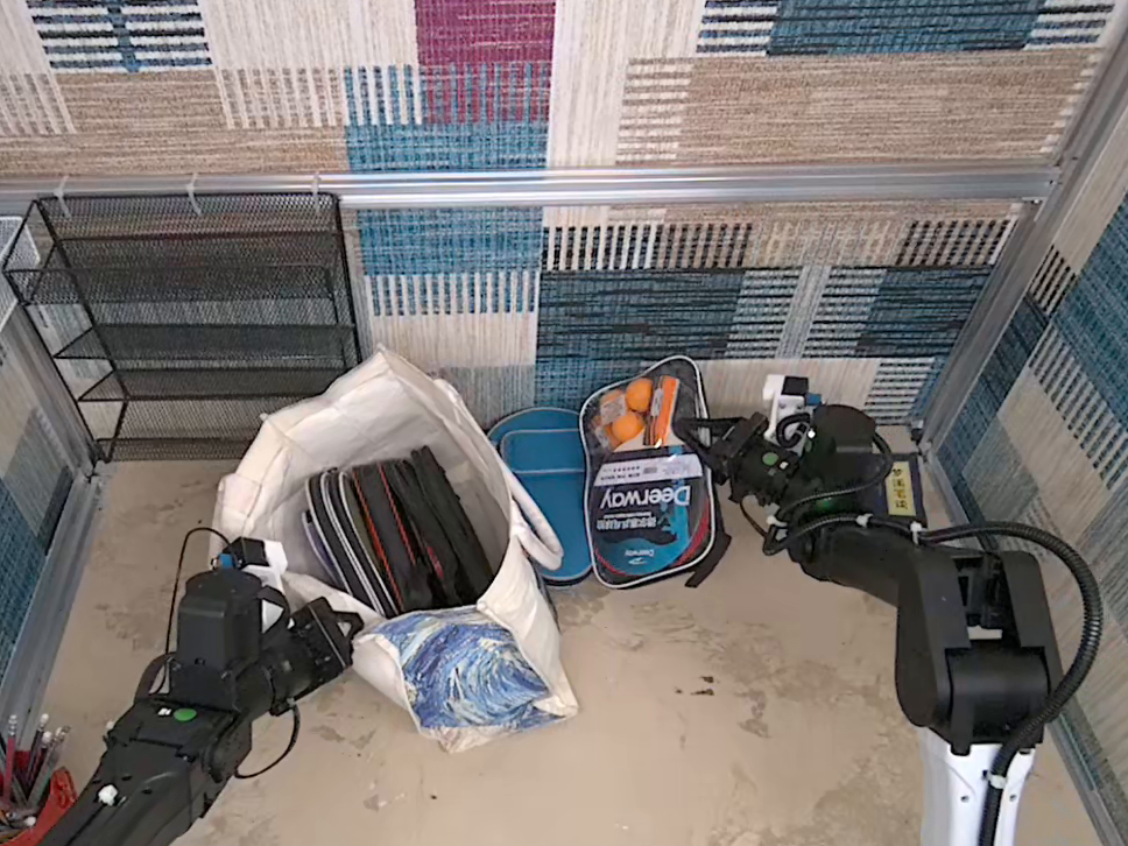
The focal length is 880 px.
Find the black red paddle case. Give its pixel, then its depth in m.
(404, 534), 0.917 m
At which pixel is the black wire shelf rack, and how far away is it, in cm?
(164, 317), 111.0 cm
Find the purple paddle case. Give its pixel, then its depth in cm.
(332, 528), 89.1 cm
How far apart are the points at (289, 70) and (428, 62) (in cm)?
13.7
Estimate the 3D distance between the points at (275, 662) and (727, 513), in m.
0.519
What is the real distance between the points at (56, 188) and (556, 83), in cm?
53.2
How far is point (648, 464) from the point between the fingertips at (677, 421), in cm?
6.0
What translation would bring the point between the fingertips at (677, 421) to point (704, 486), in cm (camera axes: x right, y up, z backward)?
1.8, -7.8, 5.0
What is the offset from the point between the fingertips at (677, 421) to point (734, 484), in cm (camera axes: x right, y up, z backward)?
5.1, -7.5, 5.2
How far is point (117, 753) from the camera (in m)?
0.581
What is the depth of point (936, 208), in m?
1.010
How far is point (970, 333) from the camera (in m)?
1.119
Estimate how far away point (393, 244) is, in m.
1.036
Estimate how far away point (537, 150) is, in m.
0.948
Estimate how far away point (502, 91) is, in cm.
89.4
